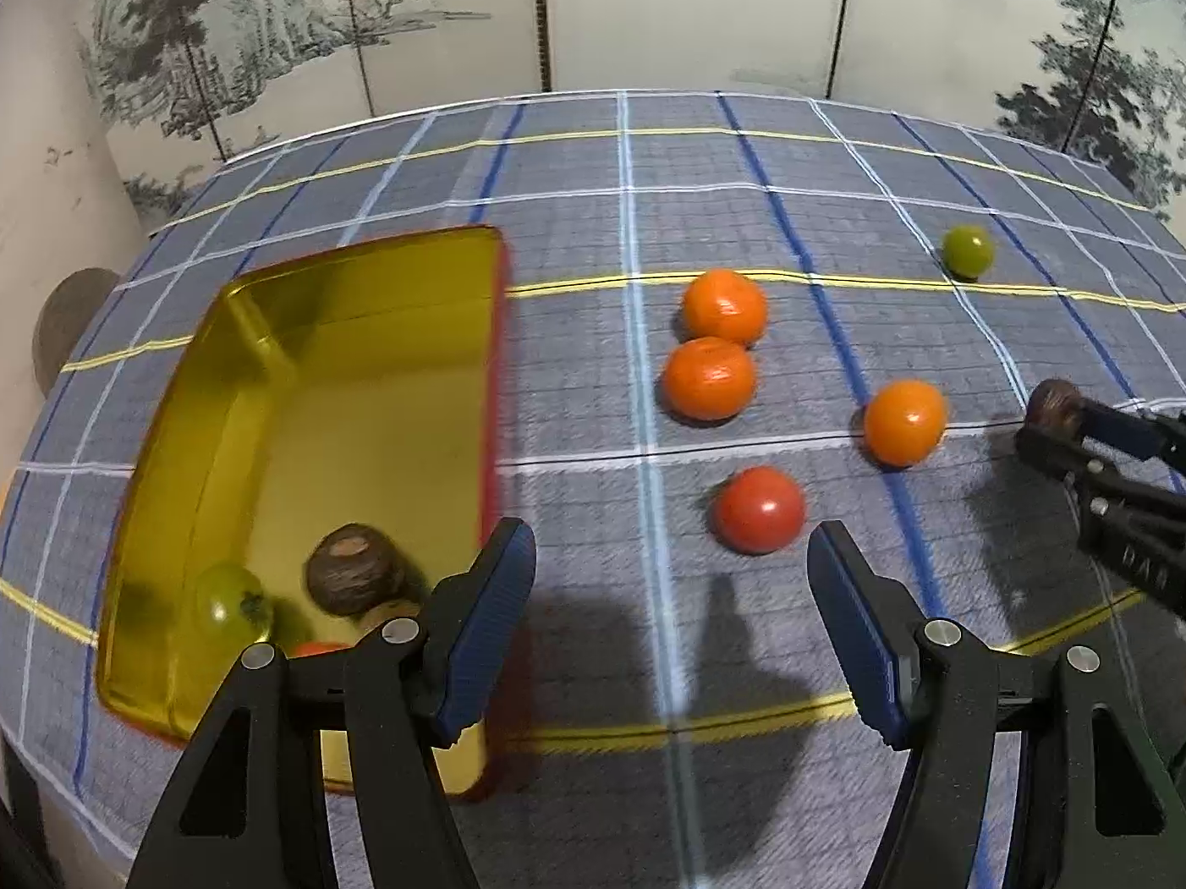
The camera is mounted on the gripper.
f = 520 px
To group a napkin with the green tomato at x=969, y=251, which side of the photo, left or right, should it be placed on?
right
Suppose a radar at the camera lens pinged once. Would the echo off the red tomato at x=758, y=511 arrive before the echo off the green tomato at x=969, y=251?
yes
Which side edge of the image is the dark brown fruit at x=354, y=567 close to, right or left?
left
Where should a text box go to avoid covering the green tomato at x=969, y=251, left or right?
left
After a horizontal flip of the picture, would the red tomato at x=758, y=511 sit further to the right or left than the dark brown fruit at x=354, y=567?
left
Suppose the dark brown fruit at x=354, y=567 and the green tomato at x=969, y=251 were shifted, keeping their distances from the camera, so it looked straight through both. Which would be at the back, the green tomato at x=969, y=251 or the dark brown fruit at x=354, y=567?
the green tomato
